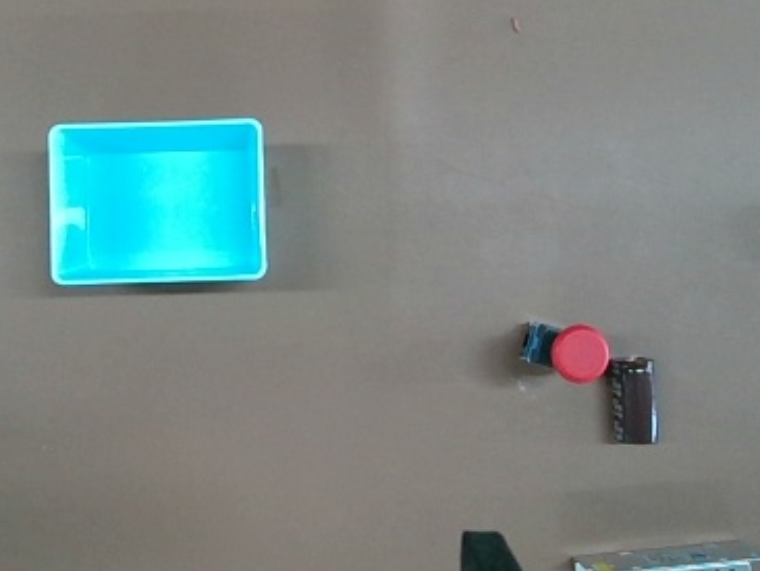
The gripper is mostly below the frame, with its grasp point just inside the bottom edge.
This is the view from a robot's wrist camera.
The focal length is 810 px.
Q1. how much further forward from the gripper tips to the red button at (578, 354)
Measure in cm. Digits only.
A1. 36.2

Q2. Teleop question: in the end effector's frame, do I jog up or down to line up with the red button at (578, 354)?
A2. down

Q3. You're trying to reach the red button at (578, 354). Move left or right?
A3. right

